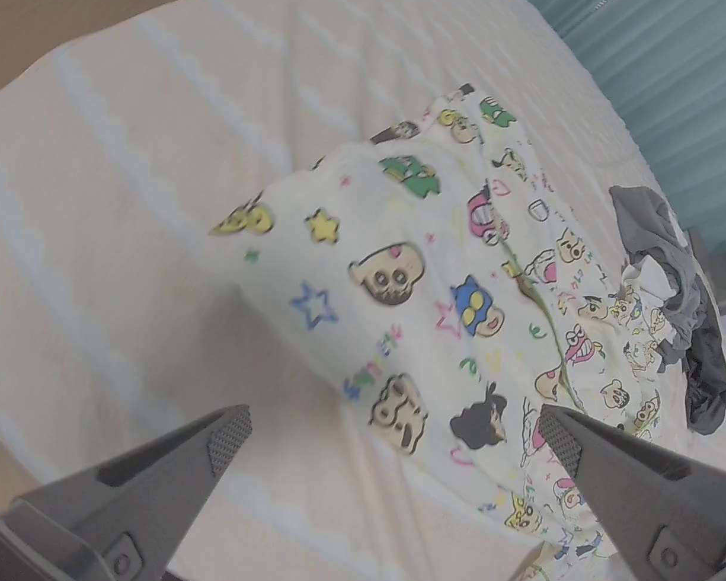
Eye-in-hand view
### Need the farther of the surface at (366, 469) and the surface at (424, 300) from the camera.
Looks like the surface at (424, 300).

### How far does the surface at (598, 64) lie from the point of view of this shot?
0.847m.

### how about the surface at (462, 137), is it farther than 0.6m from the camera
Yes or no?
no

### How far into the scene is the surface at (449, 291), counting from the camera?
0.224m or so.

